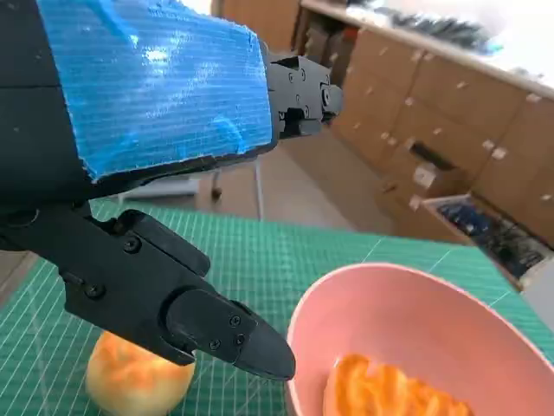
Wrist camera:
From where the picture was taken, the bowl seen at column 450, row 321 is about 12 in away.
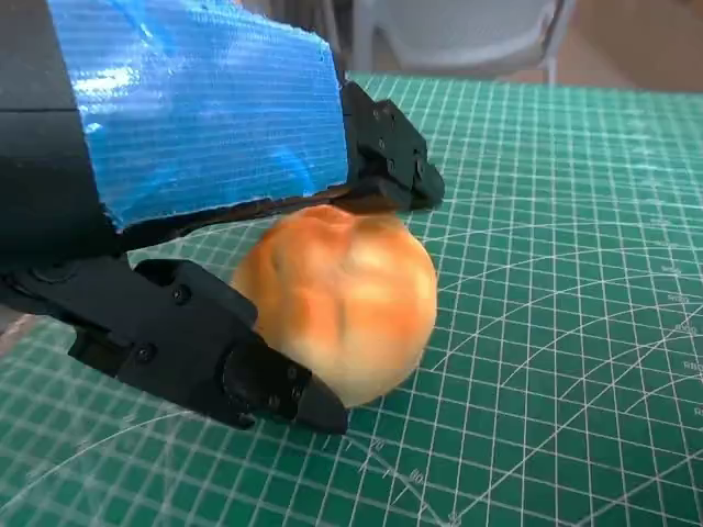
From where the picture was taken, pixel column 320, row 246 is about 5 in away.
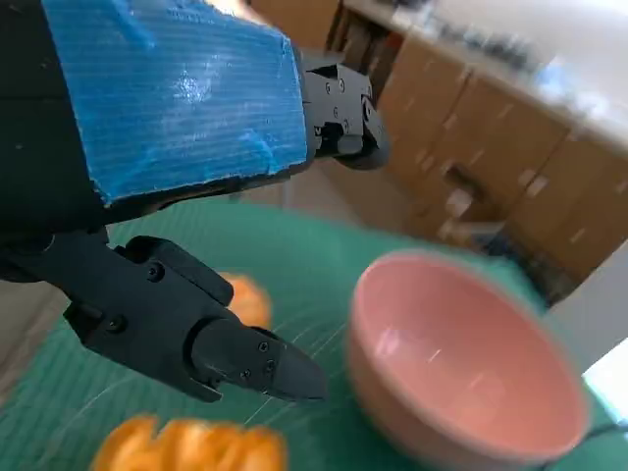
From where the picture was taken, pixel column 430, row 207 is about 84 in away.
